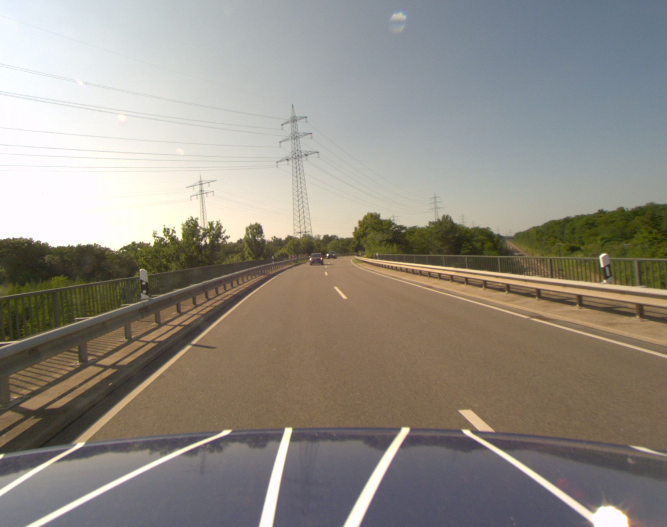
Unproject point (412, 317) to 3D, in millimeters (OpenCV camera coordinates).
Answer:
(2065, 1466, 9843)

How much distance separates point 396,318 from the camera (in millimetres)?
9639

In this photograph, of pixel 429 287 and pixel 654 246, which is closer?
pixel 429 287

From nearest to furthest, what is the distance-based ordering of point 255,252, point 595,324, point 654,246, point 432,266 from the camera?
1. point 595,324
2. point 432,266
3. point 255,252
4. point 654,246

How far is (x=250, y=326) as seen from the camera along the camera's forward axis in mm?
7780

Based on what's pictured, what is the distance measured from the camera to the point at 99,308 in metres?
6.47

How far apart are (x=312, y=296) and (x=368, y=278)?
31.6ft

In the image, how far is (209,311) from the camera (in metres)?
9.33

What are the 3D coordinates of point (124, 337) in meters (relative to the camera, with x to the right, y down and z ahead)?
(-3.54, 1.24, 5.46)

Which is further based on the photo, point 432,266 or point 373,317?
point 432,266

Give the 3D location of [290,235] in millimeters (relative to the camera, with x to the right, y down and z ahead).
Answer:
(-8827, -5440, 66847)

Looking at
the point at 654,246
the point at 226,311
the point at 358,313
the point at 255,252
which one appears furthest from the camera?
the point at 654,246

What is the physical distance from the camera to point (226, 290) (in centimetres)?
1362

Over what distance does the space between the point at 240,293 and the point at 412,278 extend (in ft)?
38.9

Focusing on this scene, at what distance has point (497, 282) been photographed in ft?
43.8

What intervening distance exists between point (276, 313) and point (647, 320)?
24.3 feet

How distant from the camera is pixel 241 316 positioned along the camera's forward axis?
8.99 m

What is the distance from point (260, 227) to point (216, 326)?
46.2 metres

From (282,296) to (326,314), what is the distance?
10.9ft

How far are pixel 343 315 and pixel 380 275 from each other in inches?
662

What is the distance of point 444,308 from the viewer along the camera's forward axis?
1129 cm

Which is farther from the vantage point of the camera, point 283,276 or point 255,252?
point 255,252

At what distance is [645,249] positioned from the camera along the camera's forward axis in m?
78.6
